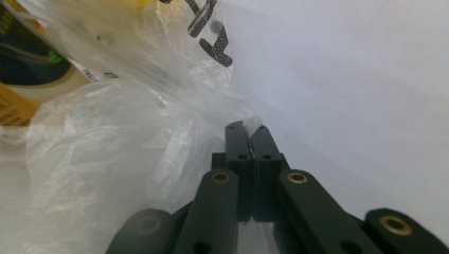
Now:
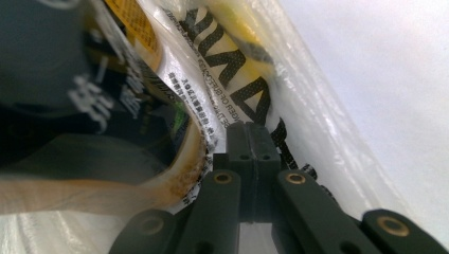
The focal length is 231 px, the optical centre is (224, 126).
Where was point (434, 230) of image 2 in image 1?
[292, 115]
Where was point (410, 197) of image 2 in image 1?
[271, 100]
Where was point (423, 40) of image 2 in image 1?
[256, 10]
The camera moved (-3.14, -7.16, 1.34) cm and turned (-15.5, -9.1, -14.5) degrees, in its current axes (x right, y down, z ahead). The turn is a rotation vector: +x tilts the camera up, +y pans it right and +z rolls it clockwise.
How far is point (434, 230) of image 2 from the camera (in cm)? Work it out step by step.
Match in image 1: (292, 115)
Lens distortion: small
With the camera's turn undone = (292, 115) rotated by (15.5, 9.1, 14.5) degrees = (347, 72)
Shift in y = 72 - 230 = -158 px
Pixels from centre = 72 - 126 = -54 px
Depth = (focal length · move down - pixels from centre · move ahead) / shift = (231 · (-7.16) - (-54) · 1.34) / (-158) = (-1653.96 - (-72.36)) / (-158) = -1581.6 / (-158) = 10.0 cm
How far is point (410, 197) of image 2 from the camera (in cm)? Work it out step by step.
Match in image 1: (271, 100)
Lens distortion: small
With the camera's turn undone = (271, 100) rotated by (15.5, 9.1, 14.5) degrees = (329, 50)
Shift in y = 50 - 197 = -147 px
Pixels from centre = 50 - 126 = -76 px
Depth = (focal length · move down - pixels from centre · move ahead) / shift = (231 · (-7.16) - (-76) · 1.34) / (-147) = (-1653.96 - (-101.84)) / (-147) = -1552.12 / (-147) = 10.6 cm
